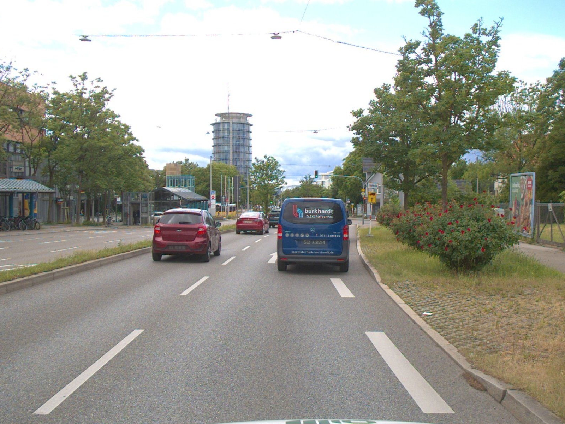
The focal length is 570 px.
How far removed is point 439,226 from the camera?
42.6ft

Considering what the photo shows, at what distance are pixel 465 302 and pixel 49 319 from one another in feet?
21.1

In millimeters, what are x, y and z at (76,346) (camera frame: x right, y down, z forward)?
(-2298, 1430, 6443)

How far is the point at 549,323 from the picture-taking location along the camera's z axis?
7573mm

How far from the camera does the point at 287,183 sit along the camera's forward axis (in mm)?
65490

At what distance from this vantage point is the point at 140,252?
61.3ft

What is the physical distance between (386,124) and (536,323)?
77.8 feet

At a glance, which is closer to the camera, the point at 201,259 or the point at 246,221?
the point at 201,259

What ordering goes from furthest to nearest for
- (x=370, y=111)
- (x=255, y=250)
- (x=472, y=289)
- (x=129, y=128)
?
(x=129, y=128) → (x=370, y=111) → (x=255, y=250) → (x=472, y=289)

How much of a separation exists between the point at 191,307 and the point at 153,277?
436 centimetres

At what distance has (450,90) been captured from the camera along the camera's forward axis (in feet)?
45.9

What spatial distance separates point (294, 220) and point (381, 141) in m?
17.3

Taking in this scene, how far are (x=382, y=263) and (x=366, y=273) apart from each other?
120cm

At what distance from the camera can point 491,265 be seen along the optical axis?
12.9 meters

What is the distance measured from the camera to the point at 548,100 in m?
51.3

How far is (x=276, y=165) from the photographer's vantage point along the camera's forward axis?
65.3 m

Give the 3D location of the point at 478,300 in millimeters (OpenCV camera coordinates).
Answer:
(3310, 1433, 9544)

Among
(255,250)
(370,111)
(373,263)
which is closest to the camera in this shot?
(373,263)

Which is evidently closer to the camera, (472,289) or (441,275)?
(472,289)

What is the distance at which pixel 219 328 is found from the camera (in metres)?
7.64

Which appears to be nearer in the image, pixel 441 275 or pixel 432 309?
pixel 432 309

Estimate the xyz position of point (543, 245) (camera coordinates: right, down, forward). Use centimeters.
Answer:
(1060, 131, 2285)

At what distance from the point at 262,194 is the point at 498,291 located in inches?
2122
